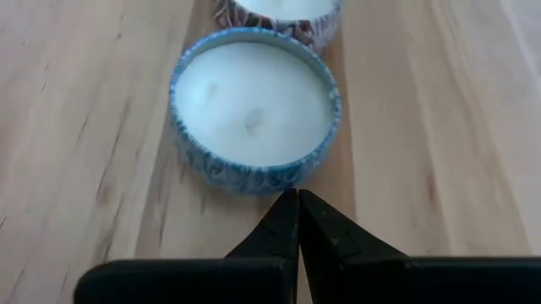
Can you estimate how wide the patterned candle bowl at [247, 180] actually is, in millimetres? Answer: About 63 mm across.
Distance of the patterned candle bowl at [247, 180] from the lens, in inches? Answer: 3.8 in, roughly.
